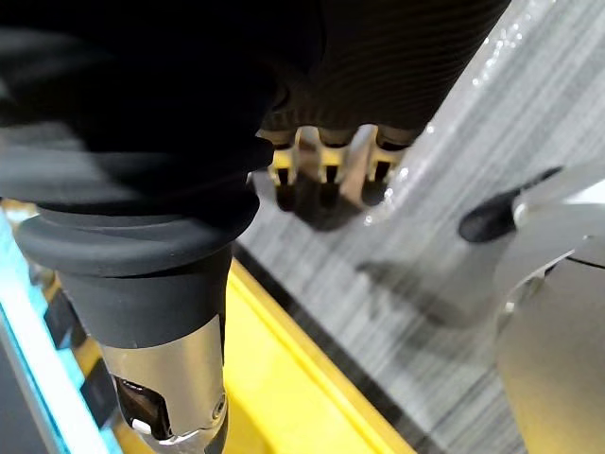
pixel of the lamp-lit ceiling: no lamp-lit ceiling in view
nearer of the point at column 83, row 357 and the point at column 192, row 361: the point at column 192, row 361
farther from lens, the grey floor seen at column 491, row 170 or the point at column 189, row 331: the grey floor seen at column 491, row 170
